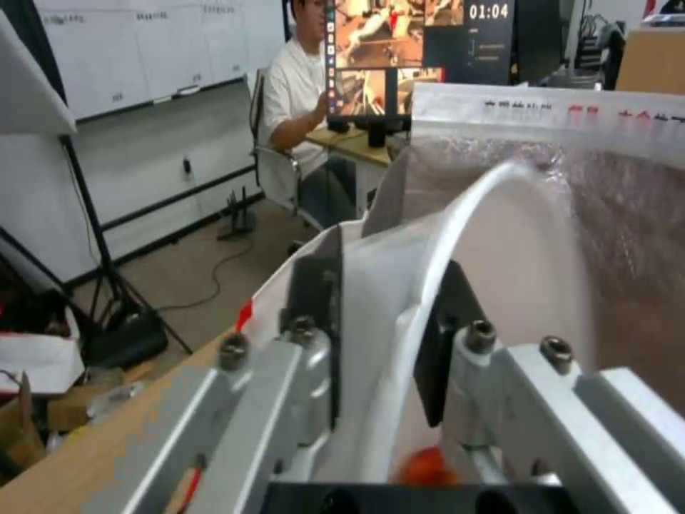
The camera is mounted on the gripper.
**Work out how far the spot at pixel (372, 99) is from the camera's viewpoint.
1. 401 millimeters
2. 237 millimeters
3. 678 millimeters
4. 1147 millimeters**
4.

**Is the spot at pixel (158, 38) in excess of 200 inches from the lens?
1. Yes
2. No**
2.

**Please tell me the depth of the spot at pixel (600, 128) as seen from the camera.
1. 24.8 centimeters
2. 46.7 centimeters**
1.

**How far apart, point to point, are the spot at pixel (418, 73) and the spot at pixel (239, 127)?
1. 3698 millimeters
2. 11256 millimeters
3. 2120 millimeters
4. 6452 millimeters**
3.

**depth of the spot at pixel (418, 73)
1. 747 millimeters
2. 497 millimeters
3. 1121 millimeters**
3.

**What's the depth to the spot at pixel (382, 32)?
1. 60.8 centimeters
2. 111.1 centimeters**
2.

